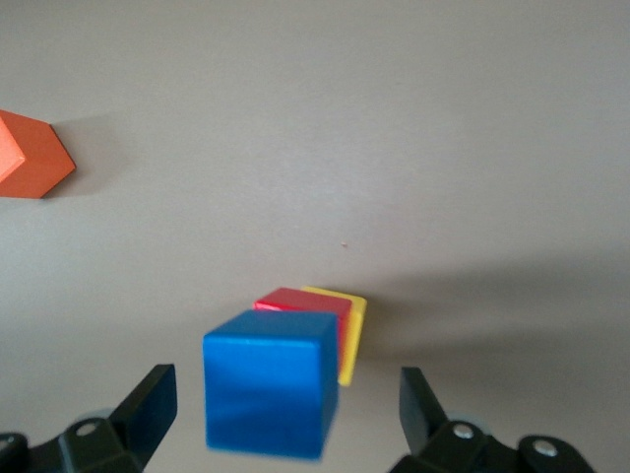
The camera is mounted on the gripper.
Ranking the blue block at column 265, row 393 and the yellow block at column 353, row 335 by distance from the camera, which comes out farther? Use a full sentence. From the camera's viewpoint, the farther of the blue block at column 265, row 393 and the yellow block at column 353, row 335 is the yellow block.
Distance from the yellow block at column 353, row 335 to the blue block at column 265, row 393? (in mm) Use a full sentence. The yellow block at column 353, row 335 lies at a distance from the blue block at column 265, row 393 of about 125 mm.
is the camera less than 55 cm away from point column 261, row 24 yes
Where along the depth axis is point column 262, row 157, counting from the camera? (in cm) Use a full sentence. Point column 262, row 157 appears at a camera distance of 30.5 cm.
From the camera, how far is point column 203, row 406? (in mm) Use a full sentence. The distance from the camera to point column 203, row 406 is 324 mm.
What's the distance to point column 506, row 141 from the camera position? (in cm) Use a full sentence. Point column 506, row 141 is at a depth of 27.2 cm.
